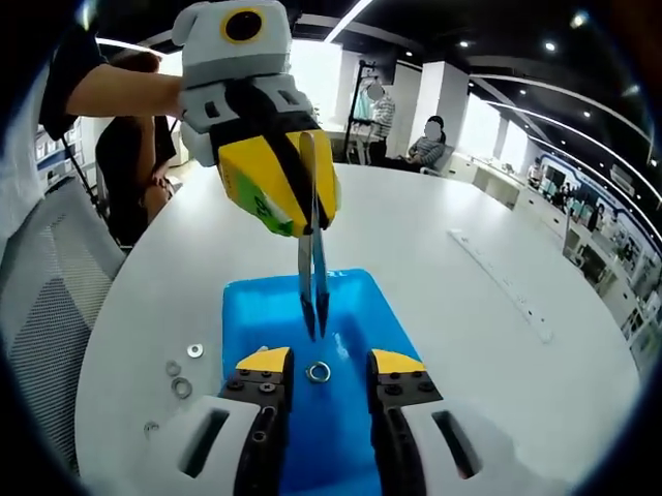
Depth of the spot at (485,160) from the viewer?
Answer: 372.9 centimeters.
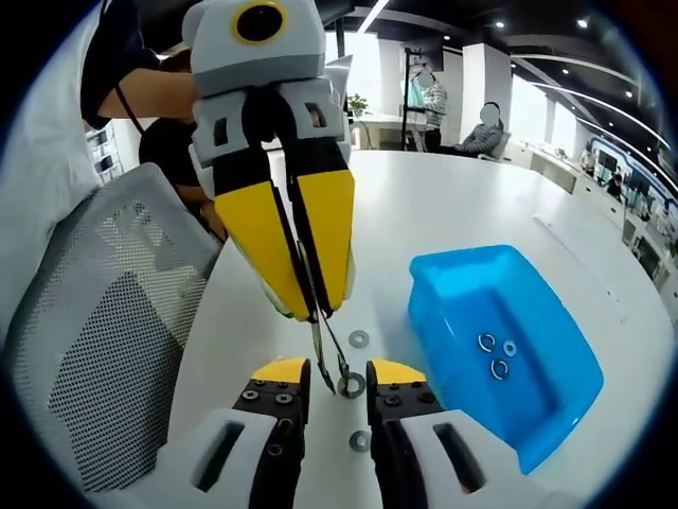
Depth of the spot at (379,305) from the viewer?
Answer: 19.3 centimeters.
